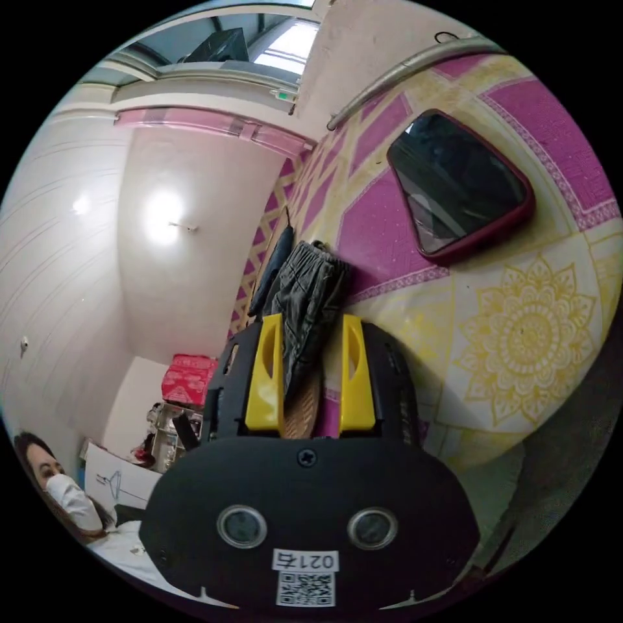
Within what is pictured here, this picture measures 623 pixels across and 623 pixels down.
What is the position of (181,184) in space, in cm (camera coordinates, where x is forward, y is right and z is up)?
(148.2, -153.8, 153.5)

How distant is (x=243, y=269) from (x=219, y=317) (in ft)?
3.158

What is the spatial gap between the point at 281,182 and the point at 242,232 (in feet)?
2.437

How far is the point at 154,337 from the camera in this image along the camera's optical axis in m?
2.742

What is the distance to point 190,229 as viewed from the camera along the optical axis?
1846 mm

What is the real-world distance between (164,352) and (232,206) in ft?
10.254

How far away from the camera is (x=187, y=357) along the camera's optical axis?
3.091m

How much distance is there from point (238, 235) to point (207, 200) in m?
0.587

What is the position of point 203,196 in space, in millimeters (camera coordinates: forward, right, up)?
(1649, -1274, 1384)

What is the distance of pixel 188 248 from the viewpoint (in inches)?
78.32

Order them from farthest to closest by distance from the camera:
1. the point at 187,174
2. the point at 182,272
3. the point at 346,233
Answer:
the point at 182,272 > the point at 187,174 > the point at 346,233

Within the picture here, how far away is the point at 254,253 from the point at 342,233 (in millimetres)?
2133

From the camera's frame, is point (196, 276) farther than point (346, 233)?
Yes

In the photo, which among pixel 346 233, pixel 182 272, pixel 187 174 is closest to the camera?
pixel 346 233

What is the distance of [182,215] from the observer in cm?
171.8

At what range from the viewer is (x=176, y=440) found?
2255 millimetres

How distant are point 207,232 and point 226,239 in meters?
0.259

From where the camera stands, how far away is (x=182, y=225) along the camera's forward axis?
178.7cm

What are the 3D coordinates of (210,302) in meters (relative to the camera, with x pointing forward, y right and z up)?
(2.557, -1.564, 0.221)

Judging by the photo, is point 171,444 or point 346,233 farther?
point 171,444

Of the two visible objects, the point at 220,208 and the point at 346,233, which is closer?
the point at 346,233

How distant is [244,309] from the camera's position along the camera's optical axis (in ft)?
8.266

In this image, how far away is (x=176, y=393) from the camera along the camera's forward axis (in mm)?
2591
